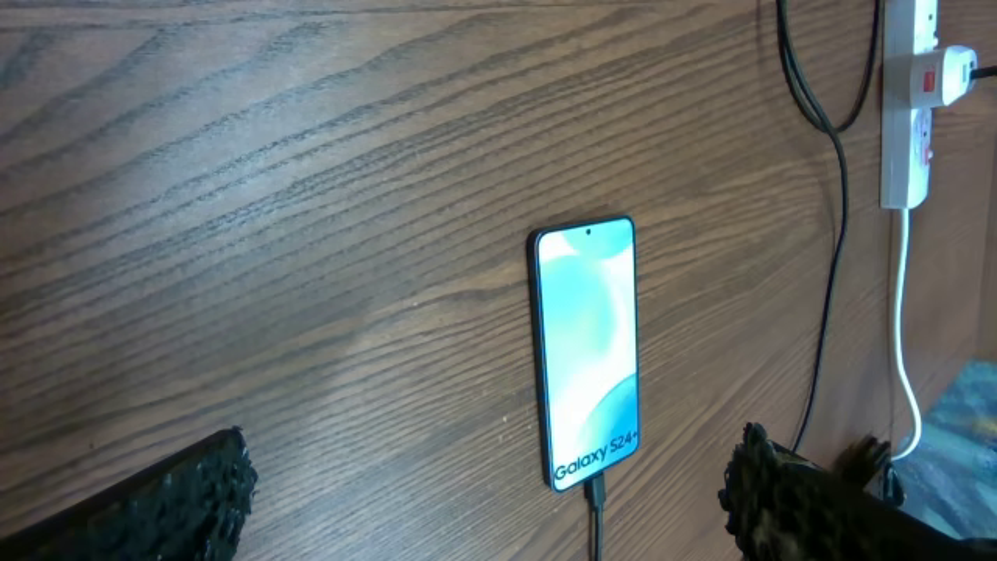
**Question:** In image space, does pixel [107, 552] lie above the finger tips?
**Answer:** no

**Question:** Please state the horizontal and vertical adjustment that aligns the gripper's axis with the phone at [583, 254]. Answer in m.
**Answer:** right by 0.047, down by 0.039

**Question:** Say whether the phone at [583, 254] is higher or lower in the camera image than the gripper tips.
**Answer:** higher

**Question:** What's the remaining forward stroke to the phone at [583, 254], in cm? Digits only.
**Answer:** 19.0

